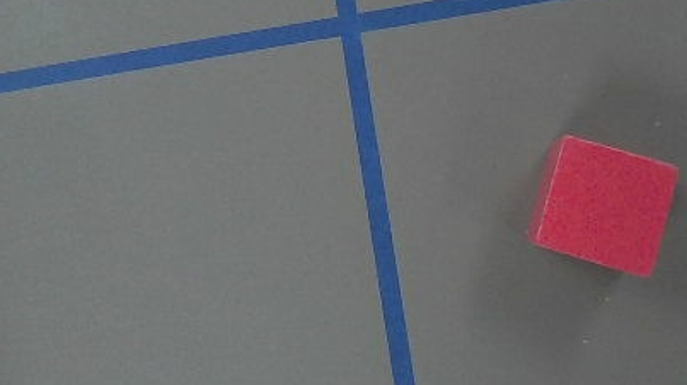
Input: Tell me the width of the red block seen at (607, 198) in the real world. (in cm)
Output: 5.3 cm
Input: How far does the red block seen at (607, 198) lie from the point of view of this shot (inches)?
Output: 13.4 in
